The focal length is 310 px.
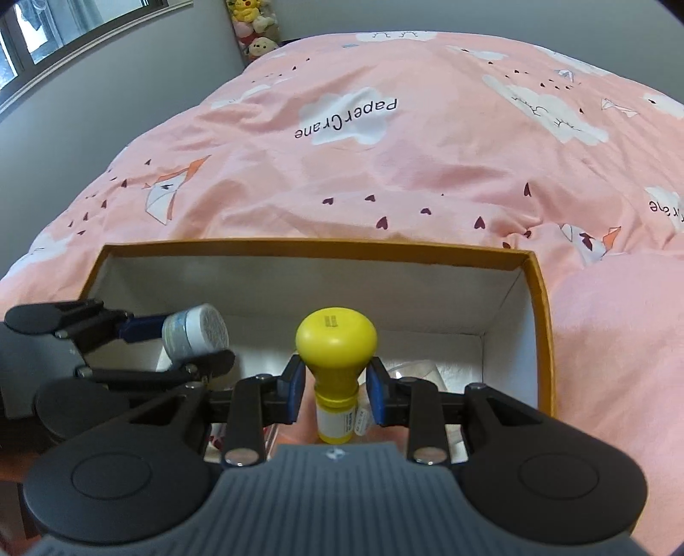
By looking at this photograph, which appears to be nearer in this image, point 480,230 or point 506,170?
point 480,230

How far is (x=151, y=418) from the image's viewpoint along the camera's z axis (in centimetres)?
7.1

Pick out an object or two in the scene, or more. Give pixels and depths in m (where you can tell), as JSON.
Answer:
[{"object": "window", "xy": [64, 30]}, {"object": "yellow-capped bottle", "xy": [336, 342], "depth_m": 0.123}]

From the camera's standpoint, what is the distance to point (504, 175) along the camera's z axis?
0.288 metres

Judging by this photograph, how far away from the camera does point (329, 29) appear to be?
1.430 meters

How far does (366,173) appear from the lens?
377mm

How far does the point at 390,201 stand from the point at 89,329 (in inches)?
10.22

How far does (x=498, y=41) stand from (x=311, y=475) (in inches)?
42.01

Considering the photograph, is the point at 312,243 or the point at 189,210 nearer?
the point at 312,243

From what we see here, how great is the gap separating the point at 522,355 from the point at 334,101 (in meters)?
0.429

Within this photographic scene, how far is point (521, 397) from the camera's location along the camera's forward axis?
0.463 ft

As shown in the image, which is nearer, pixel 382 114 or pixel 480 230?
pixel 480 230

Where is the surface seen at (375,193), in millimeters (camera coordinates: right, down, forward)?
(38, -91, 297)

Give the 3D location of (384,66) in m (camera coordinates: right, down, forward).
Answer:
(0.073, -0.334, 0.396)

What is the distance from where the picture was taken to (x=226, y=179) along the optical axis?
1.140 feet

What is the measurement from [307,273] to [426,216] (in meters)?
0.133

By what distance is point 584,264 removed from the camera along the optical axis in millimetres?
214

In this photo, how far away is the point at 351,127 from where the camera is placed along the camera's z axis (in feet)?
1.342
